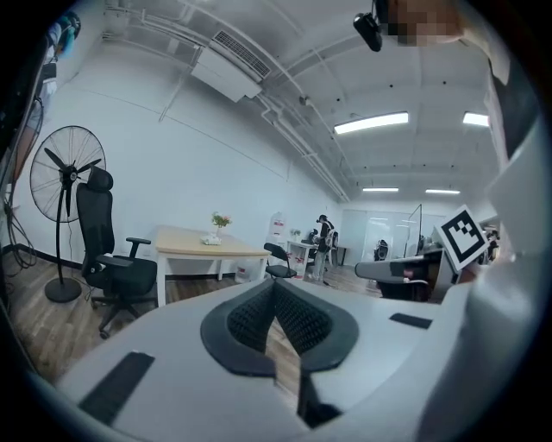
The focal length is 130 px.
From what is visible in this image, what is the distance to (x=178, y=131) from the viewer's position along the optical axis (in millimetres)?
1299

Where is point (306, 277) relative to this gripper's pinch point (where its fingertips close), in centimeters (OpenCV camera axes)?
(67.9, 125.2, 255.9)

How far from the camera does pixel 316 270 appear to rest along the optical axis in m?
2.709

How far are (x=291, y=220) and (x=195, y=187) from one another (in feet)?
7.304

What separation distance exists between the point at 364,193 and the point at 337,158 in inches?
91.87

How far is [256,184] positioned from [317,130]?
217.6cm

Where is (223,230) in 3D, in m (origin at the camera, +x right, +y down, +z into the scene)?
(-0.798, 0.198, 1.933)

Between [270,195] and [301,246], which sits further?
[301,246]

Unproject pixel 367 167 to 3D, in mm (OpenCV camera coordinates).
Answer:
(3354, -1857, 3960)

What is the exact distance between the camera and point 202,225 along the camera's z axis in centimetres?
169.3

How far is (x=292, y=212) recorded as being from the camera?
3156 mm

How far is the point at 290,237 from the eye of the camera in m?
3.123

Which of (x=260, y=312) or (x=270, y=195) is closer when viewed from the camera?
(x=260, y=312)

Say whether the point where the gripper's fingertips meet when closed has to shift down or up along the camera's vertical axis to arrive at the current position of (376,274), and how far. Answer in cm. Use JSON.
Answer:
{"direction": "down", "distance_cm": 2.6}

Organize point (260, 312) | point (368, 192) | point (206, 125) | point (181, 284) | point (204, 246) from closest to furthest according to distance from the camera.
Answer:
point (260, 312) → point (204, 246) → point (181, 284) → point (206, 125) → point (368, 192)

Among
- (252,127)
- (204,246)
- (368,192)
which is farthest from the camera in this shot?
(368,192)

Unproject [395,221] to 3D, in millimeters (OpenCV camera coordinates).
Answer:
(4728, 128, 4051)

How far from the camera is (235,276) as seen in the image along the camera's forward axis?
2005mm

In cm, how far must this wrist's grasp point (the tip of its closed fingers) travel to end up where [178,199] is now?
184.6

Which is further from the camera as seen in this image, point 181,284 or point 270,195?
point 270,195

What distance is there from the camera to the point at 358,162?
3.914m

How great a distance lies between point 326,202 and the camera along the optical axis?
462.6 centimetres

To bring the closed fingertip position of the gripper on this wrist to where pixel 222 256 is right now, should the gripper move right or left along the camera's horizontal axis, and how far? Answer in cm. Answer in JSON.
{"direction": "left", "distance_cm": 41.1}

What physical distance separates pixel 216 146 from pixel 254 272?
2.066 m

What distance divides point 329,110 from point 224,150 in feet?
7.311

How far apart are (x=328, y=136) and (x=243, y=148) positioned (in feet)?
8.253

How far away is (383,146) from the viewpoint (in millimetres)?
2698
